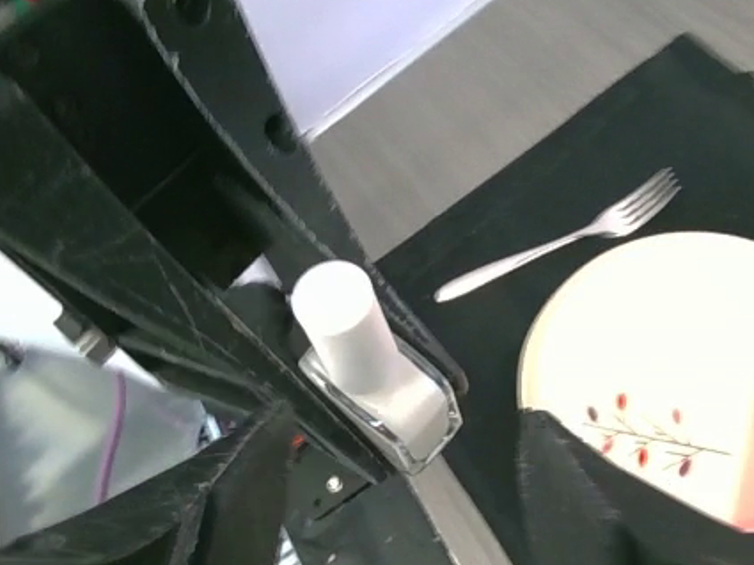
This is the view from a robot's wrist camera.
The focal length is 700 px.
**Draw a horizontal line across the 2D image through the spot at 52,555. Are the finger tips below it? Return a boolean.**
false

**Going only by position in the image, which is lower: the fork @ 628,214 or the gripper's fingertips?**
the gripper's fingertips

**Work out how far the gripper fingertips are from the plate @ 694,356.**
0.354 metres

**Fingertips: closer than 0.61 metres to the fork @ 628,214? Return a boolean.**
true

